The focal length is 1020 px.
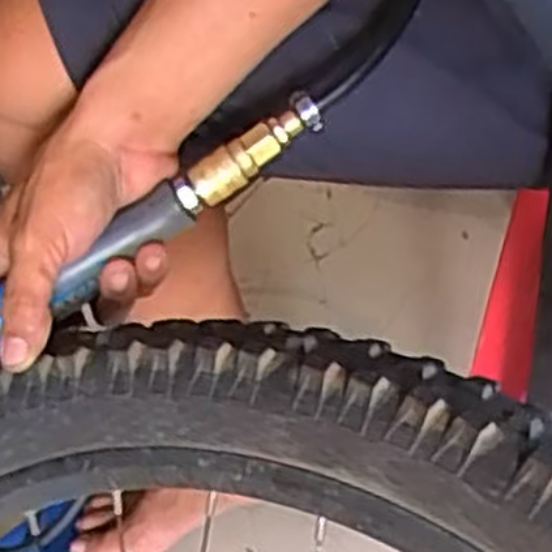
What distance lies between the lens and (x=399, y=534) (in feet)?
1.340

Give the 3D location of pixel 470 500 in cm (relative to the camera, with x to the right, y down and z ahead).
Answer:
(7.3, 8.4, 38.2)

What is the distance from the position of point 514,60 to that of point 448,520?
0.261 meters

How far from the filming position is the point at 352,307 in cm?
111.4

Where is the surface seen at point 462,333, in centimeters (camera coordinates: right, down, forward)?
(20.0, 6.2, 109.3)

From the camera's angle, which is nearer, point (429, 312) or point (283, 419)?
point (283, 419)

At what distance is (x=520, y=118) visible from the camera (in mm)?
552

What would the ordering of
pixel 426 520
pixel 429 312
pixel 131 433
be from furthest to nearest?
pixel 429 312 → pixel 131 433 → pixel 426 520

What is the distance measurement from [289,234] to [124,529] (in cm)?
41.7

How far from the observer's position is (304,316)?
3.614ft

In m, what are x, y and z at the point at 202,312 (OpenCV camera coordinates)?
(-0.050, 0.025, 0.704)

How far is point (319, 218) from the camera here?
1.170m

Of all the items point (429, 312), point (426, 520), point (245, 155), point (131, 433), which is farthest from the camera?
point (429, 312)

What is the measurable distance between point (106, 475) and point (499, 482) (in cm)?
18.9

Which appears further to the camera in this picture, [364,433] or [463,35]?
[463,35]

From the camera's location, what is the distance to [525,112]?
55.1cm

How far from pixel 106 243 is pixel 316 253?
25.69 inches

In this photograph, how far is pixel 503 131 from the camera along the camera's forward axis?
557 millimetres

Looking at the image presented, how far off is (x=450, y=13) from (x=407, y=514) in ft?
0.863

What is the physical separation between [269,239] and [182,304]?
46.1 centimetres

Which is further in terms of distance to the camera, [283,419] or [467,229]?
[467,229]

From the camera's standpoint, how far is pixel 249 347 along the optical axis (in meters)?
0.434

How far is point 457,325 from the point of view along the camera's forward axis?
3.599 feet
